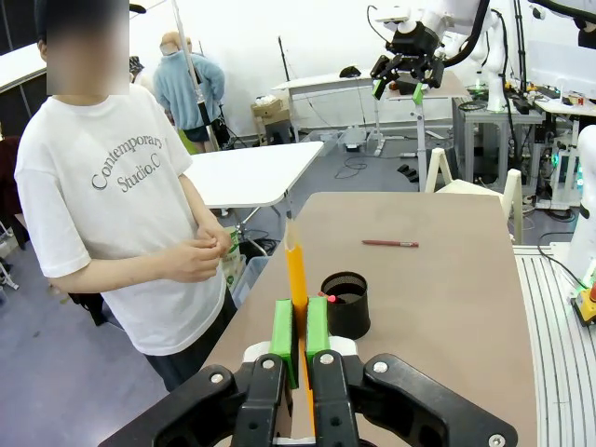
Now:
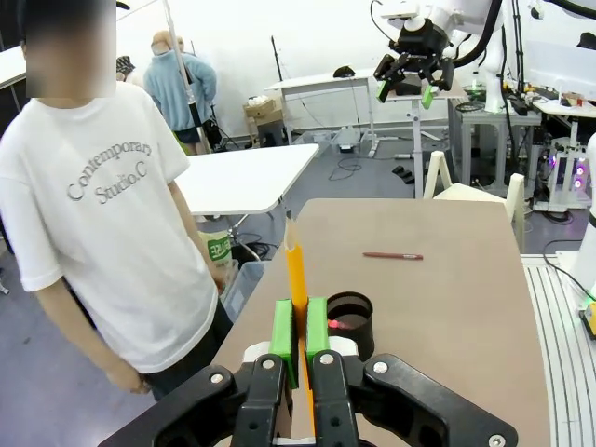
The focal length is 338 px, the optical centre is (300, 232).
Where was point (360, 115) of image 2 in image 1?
[366, 114]
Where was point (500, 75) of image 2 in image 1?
[502, 75]
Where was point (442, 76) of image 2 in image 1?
[432, 75]
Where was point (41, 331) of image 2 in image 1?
[51, 326]
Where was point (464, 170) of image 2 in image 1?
[467, 169]
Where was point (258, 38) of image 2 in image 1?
[263, 39]
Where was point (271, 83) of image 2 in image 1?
[278, 83]
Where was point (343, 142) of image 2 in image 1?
[349, 141]
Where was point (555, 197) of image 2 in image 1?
[557, 195]
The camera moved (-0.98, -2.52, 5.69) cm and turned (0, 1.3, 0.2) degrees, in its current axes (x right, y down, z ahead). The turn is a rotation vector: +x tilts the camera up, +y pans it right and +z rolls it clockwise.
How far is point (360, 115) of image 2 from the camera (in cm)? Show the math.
Match in image 1: (366, 114)
Lens distortion: too large to triangulate
Estimated depth ≈ 399.7 cm
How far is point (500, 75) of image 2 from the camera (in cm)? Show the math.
Match in image 1: (502, 75)
Lens distortion: too large to triangulate
Estimated depth ≈ 180.5 cm
